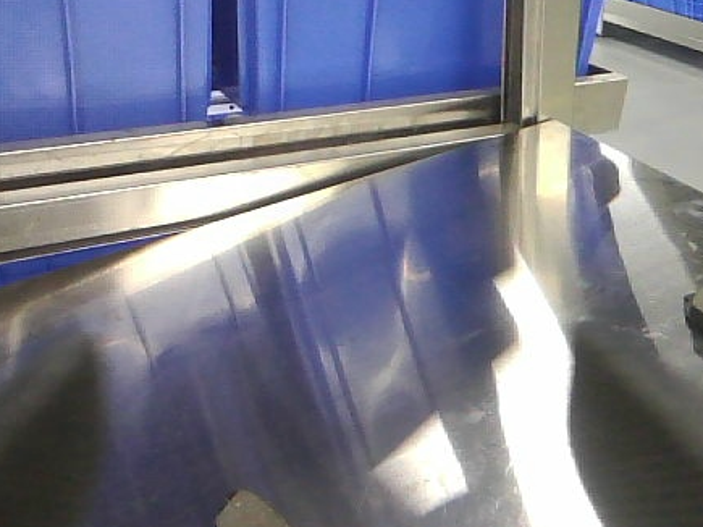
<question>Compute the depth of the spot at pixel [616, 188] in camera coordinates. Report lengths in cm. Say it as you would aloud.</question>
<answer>seventy-one centimetres</answer>
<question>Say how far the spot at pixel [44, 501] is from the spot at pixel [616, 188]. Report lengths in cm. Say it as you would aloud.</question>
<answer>sixty-eight centimetres</answer>
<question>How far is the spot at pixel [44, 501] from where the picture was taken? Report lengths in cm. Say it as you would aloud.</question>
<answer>nine centimetres</answer>
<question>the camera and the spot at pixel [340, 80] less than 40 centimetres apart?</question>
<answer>no</answer>
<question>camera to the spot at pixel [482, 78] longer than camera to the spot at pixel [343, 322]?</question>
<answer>yes</answer>
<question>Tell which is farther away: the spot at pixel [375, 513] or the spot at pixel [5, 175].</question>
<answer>the spot at pixel [5, 175]</answer>
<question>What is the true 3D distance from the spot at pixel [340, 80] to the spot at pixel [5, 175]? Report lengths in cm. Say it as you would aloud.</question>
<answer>thirty-four centimetres</answer>
